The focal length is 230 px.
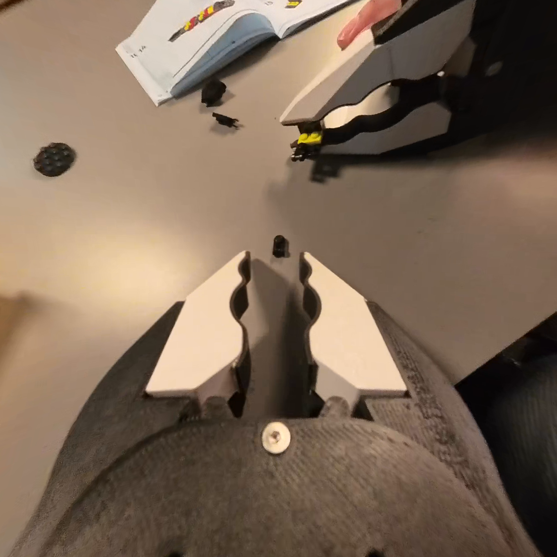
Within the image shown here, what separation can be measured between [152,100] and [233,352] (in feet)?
0.817

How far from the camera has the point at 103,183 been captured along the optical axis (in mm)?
187

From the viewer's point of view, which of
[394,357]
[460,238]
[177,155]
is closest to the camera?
[394,357]

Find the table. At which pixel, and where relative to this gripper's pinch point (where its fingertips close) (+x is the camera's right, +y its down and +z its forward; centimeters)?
(150, 211), offset (-9.6, -3.6, 2.4)

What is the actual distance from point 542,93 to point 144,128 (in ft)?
0.896

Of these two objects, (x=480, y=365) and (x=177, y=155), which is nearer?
(x=480, y=365)

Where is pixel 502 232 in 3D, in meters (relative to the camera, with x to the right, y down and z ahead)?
(0.143, -0.029, 0.149)

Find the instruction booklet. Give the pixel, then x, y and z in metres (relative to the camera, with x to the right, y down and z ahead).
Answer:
(217, 39), at (-0.051, -0.199, 0.194)

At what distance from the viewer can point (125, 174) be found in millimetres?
188

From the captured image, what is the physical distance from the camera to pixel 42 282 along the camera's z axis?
164 mm

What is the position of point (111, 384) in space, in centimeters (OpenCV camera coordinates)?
(-4.6, 2.9, 6.4)

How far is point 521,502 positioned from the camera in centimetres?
14.6

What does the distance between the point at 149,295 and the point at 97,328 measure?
0.123 ft

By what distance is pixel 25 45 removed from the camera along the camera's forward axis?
0.251 meters

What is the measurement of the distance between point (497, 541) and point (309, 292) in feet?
0.260

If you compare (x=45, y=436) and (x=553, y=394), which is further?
(x=553, y=394)

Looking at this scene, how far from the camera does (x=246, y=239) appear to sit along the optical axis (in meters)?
0.163

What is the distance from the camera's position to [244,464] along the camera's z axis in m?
0.046

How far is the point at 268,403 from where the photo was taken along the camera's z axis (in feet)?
0.431
